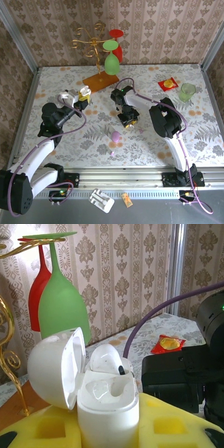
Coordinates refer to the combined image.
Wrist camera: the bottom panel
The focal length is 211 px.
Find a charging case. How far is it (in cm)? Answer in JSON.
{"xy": [107, 411], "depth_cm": 6.0}
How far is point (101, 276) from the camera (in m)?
0.661
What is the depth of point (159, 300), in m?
0.902
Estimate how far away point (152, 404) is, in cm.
7.8
